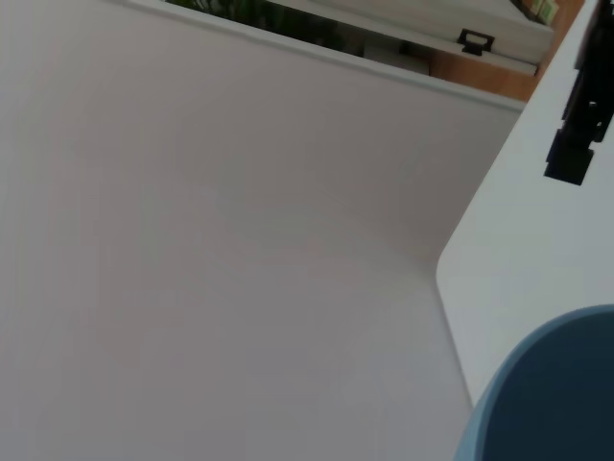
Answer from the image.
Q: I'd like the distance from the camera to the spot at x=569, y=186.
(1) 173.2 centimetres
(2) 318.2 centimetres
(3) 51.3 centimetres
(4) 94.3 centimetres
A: (3)
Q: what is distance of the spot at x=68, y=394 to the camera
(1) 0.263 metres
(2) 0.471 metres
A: (2)
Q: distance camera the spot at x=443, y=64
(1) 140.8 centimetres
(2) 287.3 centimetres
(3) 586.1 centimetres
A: (2)
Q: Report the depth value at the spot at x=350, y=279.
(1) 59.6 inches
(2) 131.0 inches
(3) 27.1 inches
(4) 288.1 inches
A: (3)
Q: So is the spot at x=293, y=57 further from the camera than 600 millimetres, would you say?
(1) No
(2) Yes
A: (2)
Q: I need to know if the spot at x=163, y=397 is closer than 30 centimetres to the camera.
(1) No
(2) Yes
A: (1)
